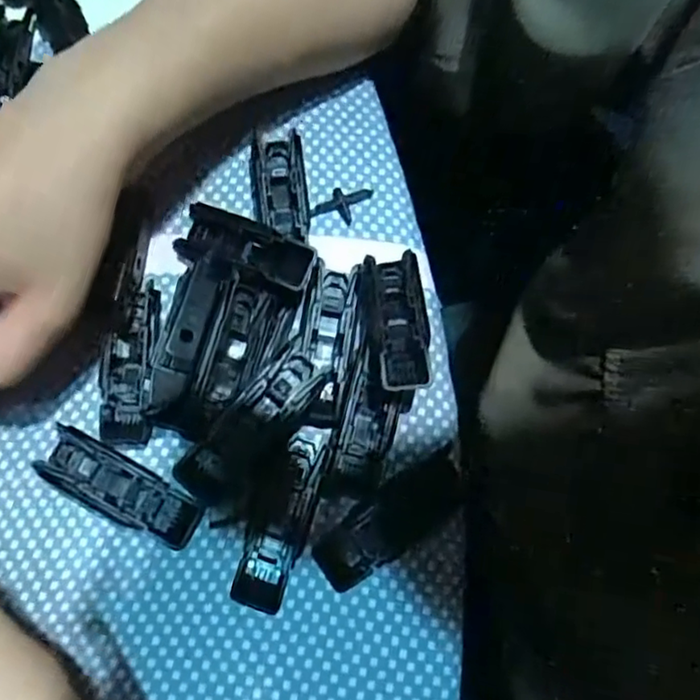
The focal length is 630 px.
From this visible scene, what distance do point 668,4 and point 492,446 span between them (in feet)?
0.665

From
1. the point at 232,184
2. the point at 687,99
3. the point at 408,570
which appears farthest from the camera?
the point at 232,184

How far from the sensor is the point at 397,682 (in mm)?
242

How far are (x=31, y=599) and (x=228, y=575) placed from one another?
0.075 metres

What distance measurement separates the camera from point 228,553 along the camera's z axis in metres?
0.242

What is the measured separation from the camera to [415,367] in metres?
0.253

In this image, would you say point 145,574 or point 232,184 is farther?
point 232,184

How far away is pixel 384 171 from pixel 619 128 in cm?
9.4

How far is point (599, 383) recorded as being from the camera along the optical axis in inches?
11.43

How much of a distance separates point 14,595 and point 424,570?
15.7 cm

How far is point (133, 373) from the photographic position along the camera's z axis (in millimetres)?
253

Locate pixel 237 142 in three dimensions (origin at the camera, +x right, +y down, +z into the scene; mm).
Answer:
(-53, -96, 283)

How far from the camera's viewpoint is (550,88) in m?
0.261

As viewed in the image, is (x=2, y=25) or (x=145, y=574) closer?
(x=145, y=574)

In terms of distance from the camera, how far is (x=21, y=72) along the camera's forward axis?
0.888ft

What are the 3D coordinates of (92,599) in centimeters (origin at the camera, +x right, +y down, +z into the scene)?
(-9.8, 9.4, 23.2)

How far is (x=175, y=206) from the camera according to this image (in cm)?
27.1

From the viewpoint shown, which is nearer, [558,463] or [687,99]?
[687,99]

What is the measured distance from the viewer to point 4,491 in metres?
0.237

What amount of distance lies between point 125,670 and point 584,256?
249mm

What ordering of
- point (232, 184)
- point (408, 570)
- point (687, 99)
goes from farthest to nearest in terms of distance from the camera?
1. point (232, 184)
2. point (408, 570)
3. point (687, 99)

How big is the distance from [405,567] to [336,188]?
0.161 metres

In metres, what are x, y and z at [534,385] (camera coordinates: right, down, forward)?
(0.087, 0.016, 0.323)
